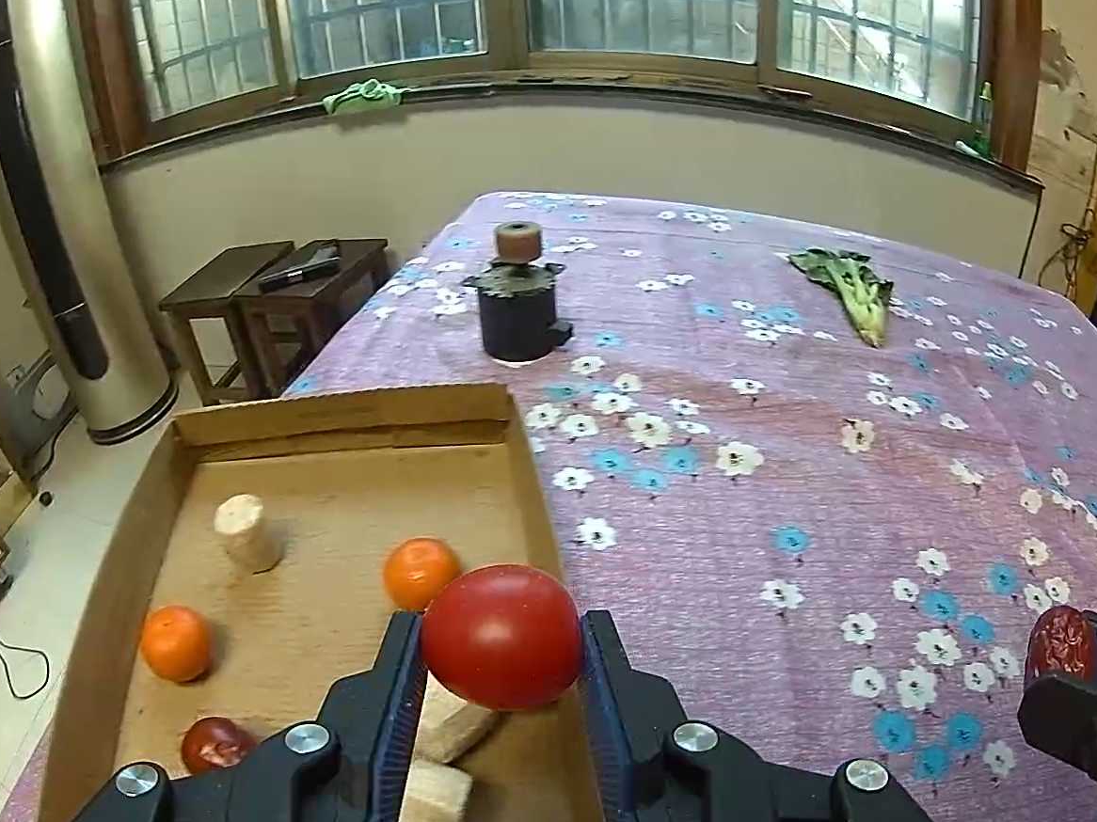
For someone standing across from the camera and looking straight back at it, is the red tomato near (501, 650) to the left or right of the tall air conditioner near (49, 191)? Left
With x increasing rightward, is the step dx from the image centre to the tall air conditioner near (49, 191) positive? No
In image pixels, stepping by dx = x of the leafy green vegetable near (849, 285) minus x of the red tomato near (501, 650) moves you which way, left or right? Right
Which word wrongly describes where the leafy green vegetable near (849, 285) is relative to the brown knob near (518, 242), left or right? Left
